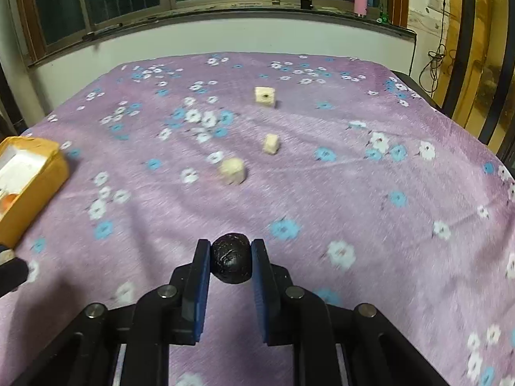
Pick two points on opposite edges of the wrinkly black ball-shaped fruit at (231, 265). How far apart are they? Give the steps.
Real size ≈ 2.5 cm
Opposite edges: (231, 233), (231, 284)
Apparent size = 284 - 233 = 51 px
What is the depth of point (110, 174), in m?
0.250
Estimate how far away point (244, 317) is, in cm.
13.7
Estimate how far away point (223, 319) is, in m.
0.137
